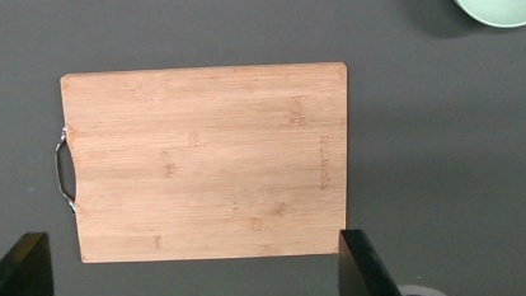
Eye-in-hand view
How far forward of the tool tip is the wooden cutting board at (206, 160), along the tool axis (cm)? Leave out the unit.
41.8

